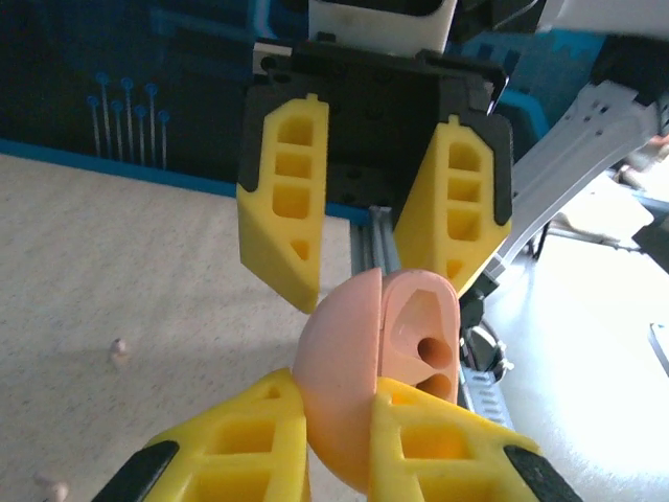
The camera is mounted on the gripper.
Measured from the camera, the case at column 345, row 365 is 8 cm away.
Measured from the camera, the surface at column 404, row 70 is 14 cm away.
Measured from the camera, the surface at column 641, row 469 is 42 cm away.
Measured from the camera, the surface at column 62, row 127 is 66 cm away.
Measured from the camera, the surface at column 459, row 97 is 14 cm away.
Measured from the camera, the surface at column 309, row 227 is 11 cm away.
